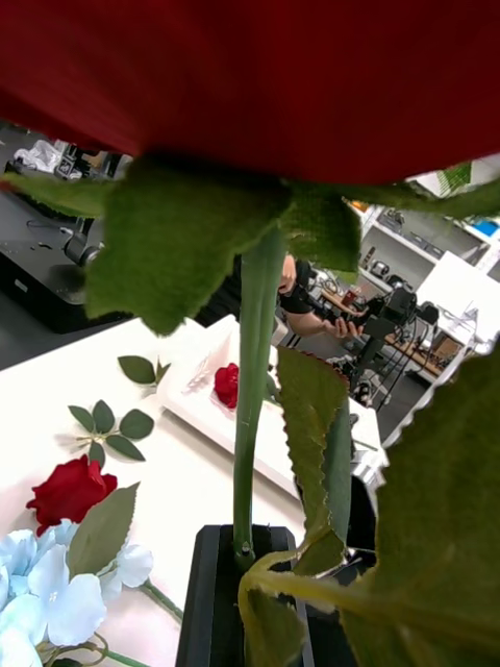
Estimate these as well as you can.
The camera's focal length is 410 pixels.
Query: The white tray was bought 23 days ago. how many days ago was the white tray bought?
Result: 23 days ago
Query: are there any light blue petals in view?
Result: Yes, there are light blue petals at the lower left.
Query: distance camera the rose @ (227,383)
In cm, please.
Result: Depth: 73.1 centimetres.
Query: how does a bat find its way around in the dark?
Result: Most bats use echolocation, making calls and listening for the echoes.
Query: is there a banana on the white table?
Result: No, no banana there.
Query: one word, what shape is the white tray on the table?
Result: Rectangular
